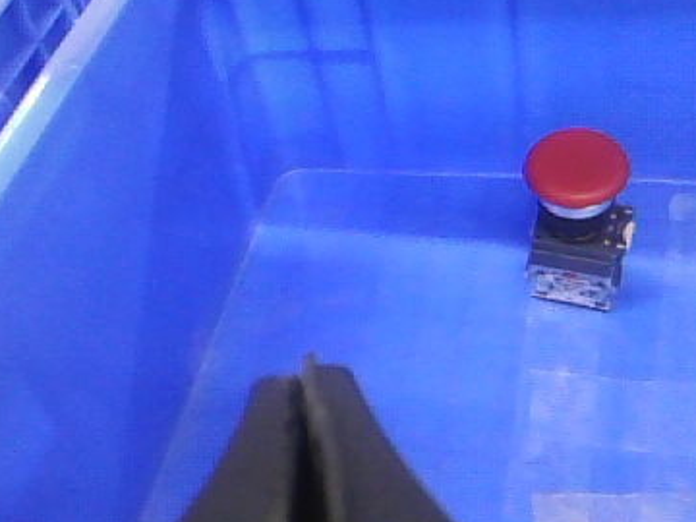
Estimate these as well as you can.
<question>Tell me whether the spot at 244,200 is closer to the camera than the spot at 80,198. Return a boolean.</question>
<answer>False</answer>
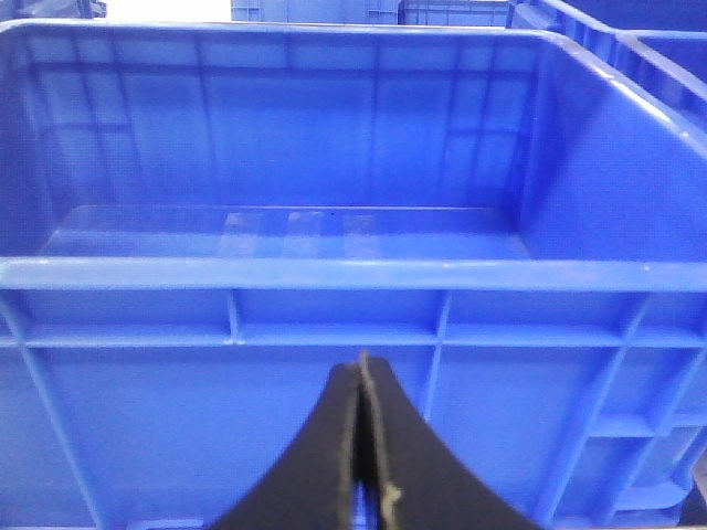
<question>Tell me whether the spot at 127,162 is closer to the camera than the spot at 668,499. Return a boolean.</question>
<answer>False</answer>
